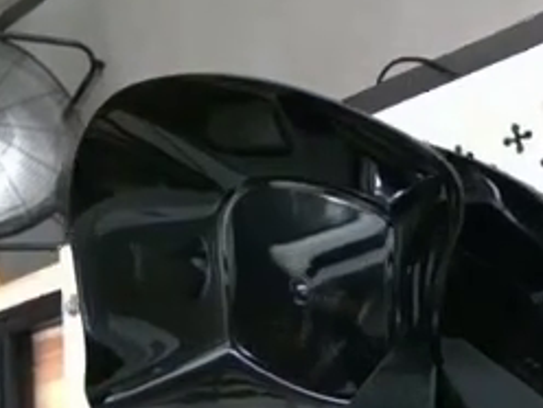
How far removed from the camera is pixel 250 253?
136 mm

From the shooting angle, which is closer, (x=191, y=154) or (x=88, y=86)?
(x=191, y=154)

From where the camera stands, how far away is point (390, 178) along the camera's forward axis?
12.4cm

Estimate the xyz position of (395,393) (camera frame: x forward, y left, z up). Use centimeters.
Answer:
(8.1, -1.5, -2.2)

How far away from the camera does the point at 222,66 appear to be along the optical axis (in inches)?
69.56

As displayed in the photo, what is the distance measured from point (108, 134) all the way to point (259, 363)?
0.177ft

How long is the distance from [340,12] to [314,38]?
3.28 inches

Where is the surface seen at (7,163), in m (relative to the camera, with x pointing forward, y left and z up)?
(1.858, 0.638, 0.096)

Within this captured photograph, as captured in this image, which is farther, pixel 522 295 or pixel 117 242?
pixel 117 242

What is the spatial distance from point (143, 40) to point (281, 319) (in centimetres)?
195.4

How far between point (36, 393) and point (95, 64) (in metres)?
1.704

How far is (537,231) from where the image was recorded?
0.126 meters

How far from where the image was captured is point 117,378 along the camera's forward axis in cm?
14.6

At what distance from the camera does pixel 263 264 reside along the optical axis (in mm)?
135

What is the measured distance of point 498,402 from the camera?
0.076 metres

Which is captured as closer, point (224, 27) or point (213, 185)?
point (213, 185)

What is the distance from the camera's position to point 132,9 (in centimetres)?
205.5
